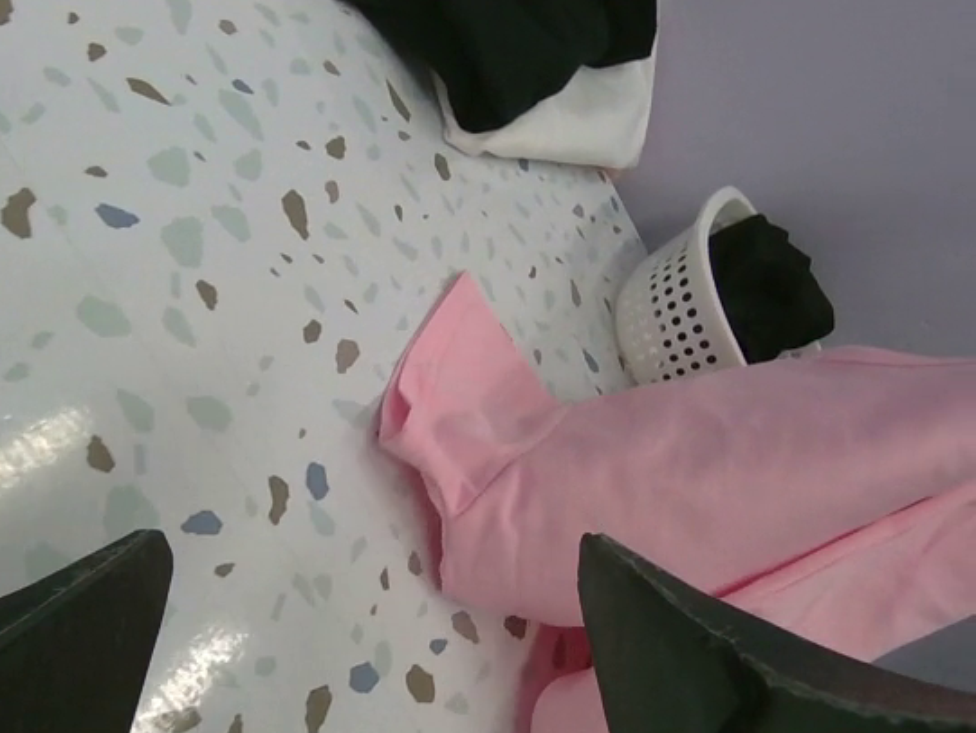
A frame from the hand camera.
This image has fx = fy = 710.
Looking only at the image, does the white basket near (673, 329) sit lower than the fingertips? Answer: no
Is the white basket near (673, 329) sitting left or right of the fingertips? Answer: right
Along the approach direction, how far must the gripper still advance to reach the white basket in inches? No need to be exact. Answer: 12
